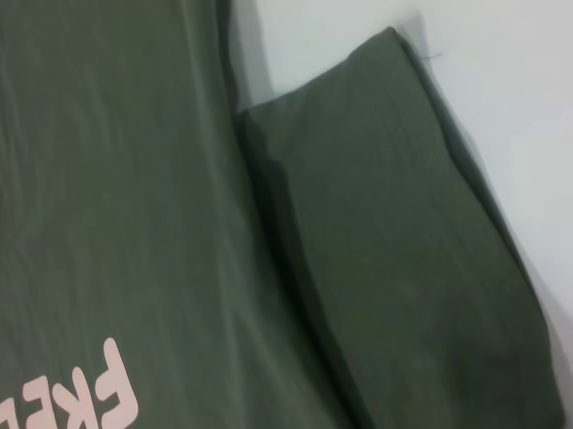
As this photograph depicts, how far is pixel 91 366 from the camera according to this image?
340 millimetres

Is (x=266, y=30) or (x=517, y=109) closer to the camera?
(x=517, y=109)

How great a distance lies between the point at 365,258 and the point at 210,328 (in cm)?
9.2

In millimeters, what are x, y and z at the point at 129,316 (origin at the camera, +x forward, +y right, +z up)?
(319, -84, -54)

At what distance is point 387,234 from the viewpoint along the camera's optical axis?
0.721ft

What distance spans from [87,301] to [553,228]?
0.258 meters

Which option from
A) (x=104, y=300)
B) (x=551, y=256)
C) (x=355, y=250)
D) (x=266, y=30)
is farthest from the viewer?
(x=104, y=300)

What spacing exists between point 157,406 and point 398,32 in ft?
0.696

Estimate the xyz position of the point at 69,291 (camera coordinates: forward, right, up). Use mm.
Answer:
(356, -128, -45)

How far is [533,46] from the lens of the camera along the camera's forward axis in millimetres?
189

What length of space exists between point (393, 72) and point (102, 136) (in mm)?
188

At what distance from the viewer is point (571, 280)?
180mm

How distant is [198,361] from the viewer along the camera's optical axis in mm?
283

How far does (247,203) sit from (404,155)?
2.95 inches

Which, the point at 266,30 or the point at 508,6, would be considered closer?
the point at 508,6

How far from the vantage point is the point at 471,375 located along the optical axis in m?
0.199

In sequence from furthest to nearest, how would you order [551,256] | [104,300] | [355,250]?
[104,300] → [355,250] → [551,256]

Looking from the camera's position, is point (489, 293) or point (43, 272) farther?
point (43, 272)

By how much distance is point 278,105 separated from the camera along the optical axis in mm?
251

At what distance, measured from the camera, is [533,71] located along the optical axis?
188mm

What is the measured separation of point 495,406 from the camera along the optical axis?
194 mm

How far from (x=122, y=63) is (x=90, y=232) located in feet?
0.319

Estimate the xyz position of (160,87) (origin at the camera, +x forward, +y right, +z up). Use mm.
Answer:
(306, -65, 66)
